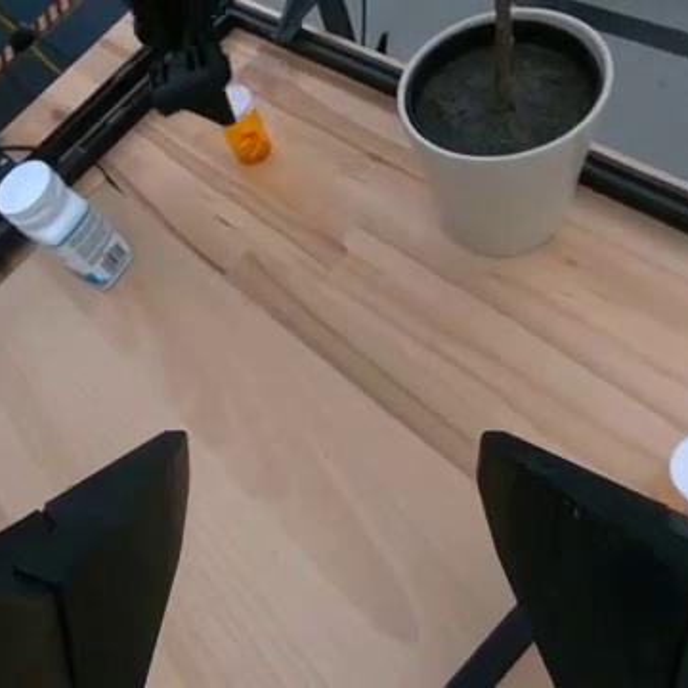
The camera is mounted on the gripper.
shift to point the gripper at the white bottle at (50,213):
left 146 millimetres / up 2 millimetres
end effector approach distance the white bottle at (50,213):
274 millimetres
